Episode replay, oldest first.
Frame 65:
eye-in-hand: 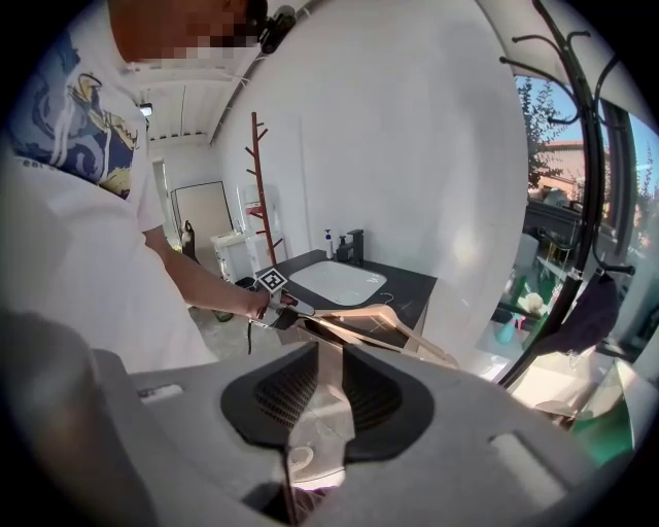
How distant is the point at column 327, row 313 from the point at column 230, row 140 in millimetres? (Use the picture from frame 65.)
2671 mm
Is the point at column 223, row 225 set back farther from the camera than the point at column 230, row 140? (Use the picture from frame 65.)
yes
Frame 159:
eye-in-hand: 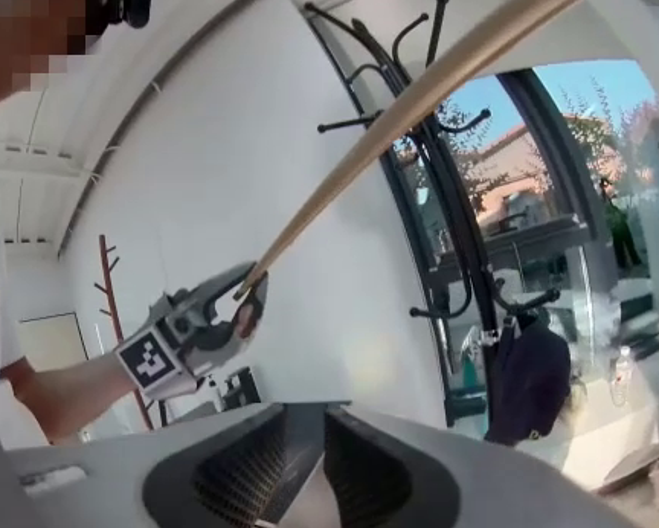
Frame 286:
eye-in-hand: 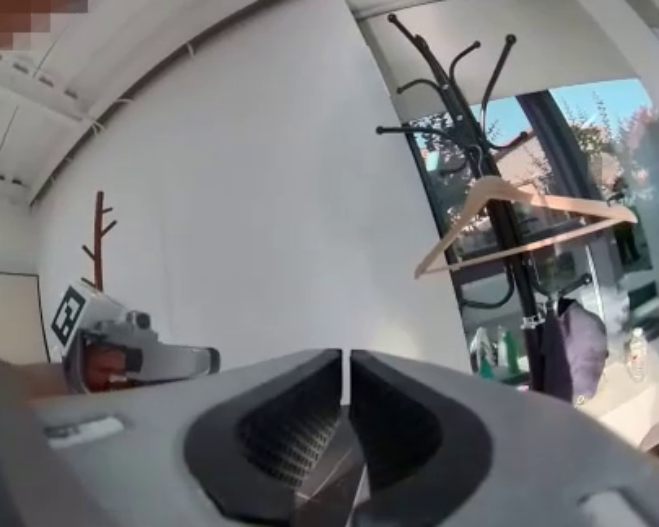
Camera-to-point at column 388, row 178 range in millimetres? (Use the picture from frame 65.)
614 mm
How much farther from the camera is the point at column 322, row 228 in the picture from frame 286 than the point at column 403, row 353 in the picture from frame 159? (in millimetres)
154 mm
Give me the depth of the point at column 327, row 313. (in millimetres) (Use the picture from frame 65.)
472 mm
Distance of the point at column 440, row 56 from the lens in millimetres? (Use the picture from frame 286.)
847 mm
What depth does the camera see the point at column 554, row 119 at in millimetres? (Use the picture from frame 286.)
748 mm
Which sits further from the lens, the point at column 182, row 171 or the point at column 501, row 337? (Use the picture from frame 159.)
the point at column 182, row 171
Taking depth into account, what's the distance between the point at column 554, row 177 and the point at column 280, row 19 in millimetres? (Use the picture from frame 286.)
1590 mm
